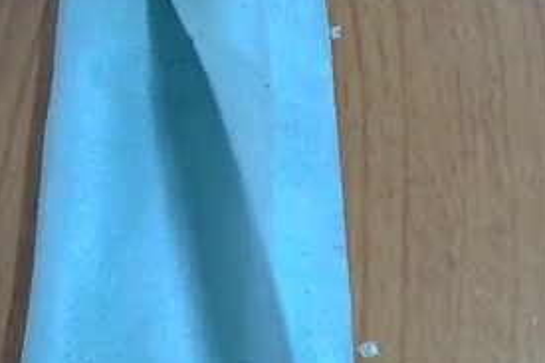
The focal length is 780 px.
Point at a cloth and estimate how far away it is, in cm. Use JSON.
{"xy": [179, 270], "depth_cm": 13.4}
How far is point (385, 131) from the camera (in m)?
0.147
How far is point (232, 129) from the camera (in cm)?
13.9
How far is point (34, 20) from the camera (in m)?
0.162
